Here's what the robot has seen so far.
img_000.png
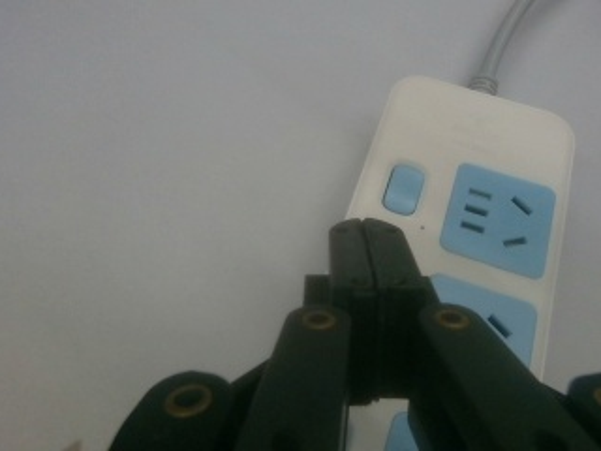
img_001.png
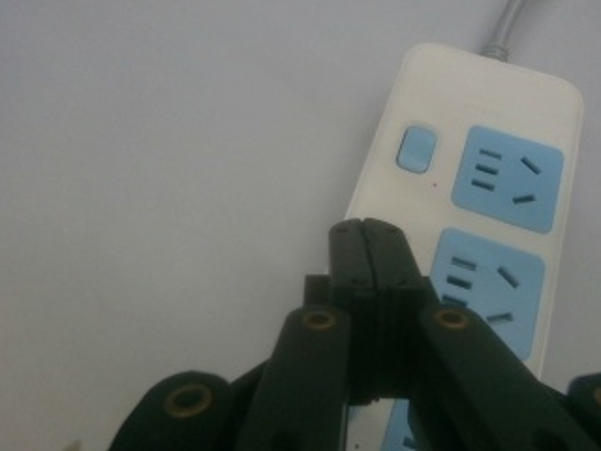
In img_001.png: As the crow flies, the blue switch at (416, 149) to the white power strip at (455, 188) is 0.020 meters.
